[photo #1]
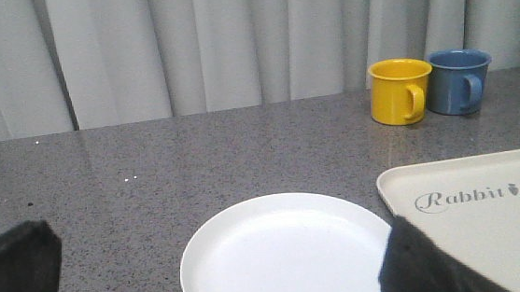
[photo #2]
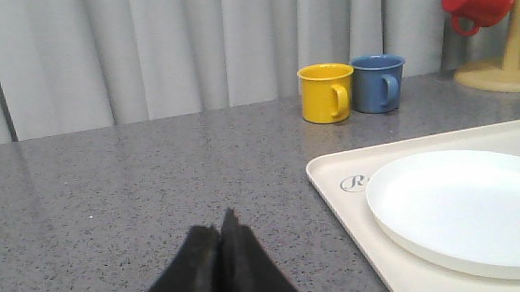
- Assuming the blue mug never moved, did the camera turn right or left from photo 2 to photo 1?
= left
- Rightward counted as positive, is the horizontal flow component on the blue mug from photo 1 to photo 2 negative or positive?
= negative
